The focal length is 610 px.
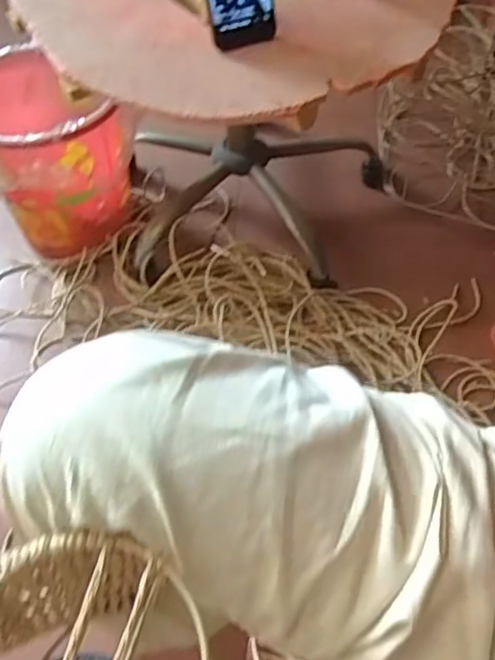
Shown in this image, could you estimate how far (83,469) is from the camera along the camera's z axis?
10.98 inches

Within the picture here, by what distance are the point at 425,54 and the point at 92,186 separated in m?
0.506

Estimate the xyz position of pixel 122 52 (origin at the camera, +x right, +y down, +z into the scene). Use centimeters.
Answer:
(-13.7, -30.4, 65.2)

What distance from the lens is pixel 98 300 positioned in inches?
35.83

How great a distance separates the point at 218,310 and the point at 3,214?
47.0 centimetres

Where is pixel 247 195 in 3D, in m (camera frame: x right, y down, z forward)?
(0.000, -0.239, 1.068)

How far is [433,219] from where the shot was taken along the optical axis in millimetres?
1057

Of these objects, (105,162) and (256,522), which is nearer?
(256,522)

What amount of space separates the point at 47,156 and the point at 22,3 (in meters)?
0.185

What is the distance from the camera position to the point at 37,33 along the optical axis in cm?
68.8

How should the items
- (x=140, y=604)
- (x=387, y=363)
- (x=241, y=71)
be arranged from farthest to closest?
1. (x=387, y=363)
2. (x=241, y=71)
3. (x=140, y=604)

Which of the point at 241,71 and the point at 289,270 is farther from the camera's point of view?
the point at 289,270

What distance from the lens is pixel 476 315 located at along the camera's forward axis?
36.24 inches

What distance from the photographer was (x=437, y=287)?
0.994m

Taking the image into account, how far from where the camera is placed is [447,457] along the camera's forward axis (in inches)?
12.01

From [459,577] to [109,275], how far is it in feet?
2.623

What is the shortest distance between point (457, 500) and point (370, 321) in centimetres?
64.5

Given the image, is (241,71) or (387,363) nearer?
(241,71)

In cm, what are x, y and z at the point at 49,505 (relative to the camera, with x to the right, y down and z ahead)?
(-9.1, 8.1, 29.0)

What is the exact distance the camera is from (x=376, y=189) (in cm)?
109.2

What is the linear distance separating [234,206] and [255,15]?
0.448m

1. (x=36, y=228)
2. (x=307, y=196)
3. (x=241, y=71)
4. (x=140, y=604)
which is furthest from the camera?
(x=307, y=196)

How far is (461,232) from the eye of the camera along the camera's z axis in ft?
3.393
